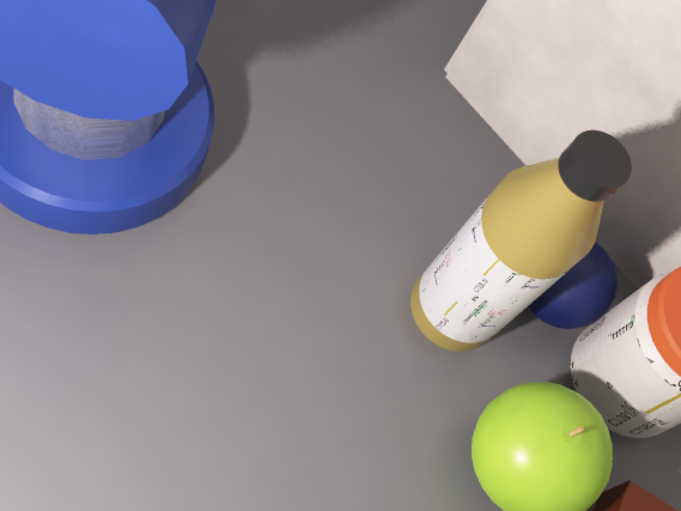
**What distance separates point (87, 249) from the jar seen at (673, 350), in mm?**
That's roughly 317 millimeters.

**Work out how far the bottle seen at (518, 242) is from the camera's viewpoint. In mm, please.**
474 millimeters.

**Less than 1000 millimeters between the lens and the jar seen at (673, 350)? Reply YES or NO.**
YES

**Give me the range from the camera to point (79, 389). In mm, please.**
Somewhere near 512 millimeters.

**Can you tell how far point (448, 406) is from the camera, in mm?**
Approximately 566 millimeters.

